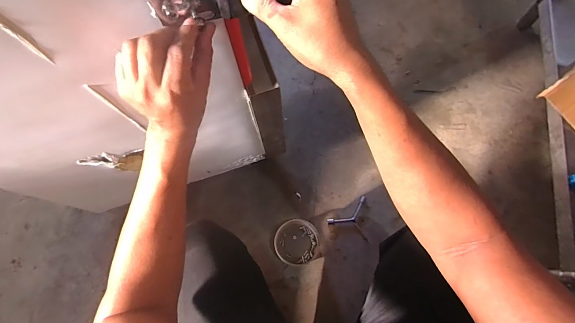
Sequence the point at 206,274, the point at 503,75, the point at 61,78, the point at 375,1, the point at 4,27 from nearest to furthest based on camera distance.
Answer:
the point at 4,27 → the point at 61,78 → the point at 206,274 → the point at 503,75 → the point at 375,1

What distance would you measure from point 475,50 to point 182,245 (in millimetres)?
1112

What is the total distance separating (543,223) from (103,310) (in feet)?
3.440

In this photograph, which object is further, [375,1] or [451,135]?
[375,1]

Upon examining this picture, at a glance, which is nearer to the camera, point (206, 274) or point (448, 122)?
point (206, 274)

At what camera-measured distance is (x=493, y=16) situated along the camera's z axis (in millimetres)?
1083

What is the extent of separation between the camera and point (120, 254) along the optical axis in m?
0.377

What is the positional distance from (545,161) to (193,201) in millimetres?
1021

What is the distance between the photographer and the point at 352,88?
0.978 feet

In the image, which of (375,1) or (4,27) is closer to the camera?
(4,27)

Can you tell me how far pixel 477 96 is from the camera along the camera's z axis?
3.209ft

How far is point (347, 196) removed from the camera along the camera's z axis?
2.936 ft

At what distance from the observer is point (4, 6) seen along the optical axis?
0.261 metres

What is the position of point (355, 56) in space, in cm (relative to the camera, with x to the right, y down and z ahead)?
(6.4, -9.8, 28.7)

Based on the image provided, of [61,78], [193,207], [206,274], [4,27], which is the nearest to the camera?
[4,27]

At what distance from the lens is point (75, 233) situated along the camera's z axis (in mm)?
914

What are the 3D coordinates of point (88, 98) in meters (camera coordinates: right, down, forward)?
(-0.254, -0.080, 0.392)

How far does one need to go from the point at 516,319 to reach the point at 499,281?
3.4cm

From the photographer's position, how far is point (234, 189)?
918mm

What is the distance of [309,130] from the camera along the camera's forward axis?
98.8cm

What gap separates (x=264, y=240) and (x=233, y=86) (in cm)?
55.1

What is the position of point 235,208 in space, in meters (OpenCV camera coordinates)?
(-0.154, 0.139, 0.910)
